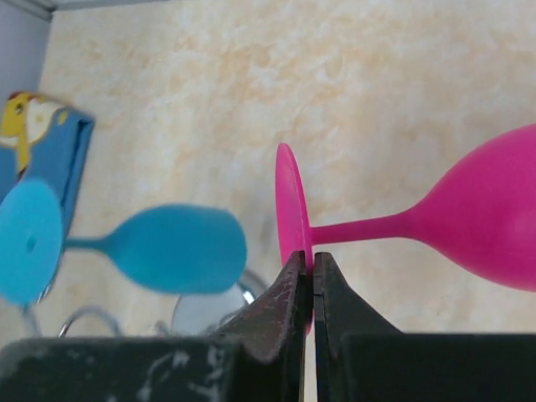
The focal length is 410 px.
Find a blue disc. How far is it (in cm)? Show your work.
Pixel: (26, 230)
Opposite edges: (26, 181), (26, 303)
Size in the image = 303 - 181 = 122 px
Physical size ≈ 7.3 cm
Depth = focal length × physical size / size in the image = 410 × 7.3 / 122 = 24.5 cm
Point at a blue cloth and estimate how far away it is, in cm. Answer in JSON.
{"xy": [59, 155], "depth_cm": 61.2}
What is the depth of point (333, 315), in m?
0.087
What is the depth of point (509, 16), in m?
0.359
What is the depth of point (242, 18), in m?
0.500
